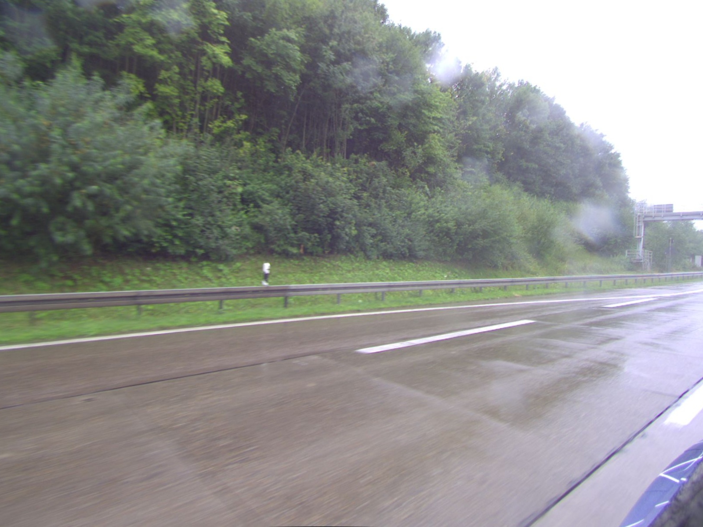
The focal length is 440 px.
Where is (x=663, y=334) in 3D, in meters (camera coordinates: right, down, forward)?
(6.31, 1.39, 9.30)

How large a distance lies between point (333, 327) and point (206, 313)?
3.16m

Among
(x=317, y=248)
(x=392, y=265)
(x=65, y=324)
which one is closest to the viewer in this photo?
(x=65, y=324)

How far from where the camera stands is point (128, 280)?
12.5 m

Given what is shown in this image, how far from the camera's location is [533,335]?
347 inches

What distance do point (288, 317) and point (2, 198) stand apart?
24.5 feet

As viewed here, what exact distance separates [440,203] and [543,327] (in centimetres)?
1569

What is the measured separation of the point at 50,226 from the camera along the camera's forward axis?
10.4 metres

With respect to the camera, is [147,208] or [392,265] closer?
[147,208]

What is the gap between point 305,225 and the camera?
18669 millimetres

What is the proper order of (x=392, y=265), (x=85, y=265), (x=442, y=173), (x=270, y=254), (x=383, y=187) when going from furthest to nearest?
(x=442, y=173)
(x=383, y=187)
(x=392, y=265)
(x=270, y=254)
(x=85, y=265)

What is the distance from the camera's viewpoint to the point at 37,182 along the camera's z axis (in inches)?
441

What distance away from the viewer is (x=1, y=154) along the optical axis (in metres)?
11.0

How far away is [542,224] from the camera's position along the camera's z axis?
34716 millimetres

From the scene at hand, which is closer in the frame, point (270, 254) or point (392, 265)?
point (270, 254)

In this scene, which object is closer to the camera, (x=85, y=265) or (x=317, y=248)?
(x=85, y=265)

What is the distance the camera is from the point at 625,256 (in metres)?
45.5

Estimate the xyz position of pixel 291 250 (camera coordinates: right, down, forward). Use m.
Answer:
(-2.45, -0.50, 17.47)

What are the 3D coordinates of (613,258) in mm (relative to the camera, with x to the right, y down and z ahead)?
(26664, -568, 46343)

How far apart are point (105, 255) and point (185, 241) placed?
2546 mm

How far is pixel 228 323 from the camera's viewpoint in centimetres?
975

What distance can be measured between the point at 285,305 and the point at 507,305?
747 cm

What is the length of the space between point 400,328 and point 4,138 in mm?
9489
